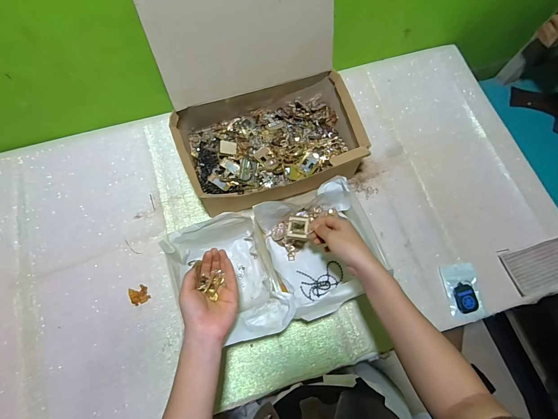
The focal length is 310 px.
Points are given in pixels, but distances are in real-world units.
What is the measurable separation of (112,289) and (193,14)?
490mm

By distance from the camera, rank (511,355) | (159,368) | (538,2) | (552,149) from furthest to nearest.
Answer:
(511,355) > (552,149) > (538,2) > (159,368)

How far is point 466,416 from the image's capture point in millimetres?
323

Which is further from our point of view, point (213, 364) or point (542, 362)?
point (542, 362)

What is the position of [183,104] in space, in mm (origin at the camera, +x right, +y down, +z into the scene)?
(-174, -192, 563)

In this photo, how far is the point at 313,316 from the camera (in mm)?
491

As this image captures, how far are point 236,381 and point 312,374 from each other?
0.430 feet

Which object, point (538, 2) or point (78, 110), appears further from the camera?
point (538, 2)

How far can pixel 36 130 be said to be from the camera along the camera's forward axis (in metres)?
0.638

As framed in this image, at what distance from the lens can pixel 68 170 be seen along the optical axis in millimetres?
638

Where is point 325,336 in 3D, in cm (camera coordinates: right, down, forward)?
(8.5, 22.9, 55.5)

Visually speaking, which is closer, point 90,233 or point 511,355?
point 90,233

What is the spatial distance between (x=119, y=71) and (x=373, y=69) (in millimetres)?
547

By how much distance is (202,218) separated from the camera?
2.024 feet

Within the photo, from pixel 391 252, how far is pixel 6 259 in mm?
730

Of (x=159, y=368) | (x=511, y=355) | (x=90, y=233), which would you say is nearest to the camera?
(x=159, y=368)

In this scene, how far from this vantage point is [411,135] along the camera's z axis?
0.683 metres

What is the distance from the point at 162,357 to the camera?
537 millimetres

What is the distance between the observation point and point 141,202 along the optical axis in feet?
2.043

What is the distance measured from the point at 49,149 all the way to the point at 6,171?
87 mm

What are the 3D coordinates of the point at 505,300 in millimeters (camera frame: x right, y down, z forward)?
(421, 169, 573)

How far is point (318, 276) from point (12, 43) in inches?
24.41

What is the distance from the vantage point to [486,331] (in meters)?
1.199
